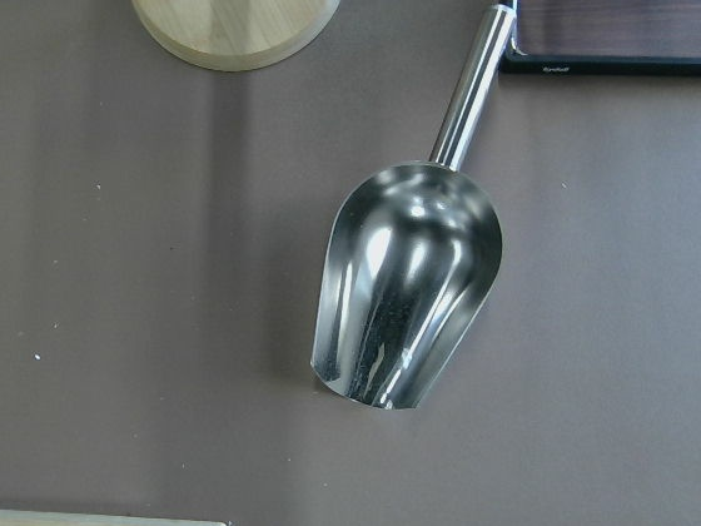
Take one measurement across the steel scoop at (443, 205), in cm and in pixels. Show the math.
Physical span ≈ 7.7 cm
Endpoints: (378, 173), (501, 234)
Span in the image = sqrt((501 - 378)^2 + (234 - 173)^2) = 137 px
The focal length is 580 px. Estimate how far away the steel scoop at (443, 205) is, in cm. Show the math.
Distance from the camera = focal length * physical span / span in the image = 580 * 7.7 / 137 = 32.6 cm
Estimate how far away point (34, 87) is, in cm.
39.8
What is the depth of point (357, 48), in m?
0.39
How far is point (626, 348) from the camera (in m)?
0.35
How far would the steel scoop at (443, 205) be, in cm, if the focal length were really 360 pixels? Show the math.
Distance from the camera = focal length * physical span / span in the image = 360 * 7.7 / 137 = 20.2 cm
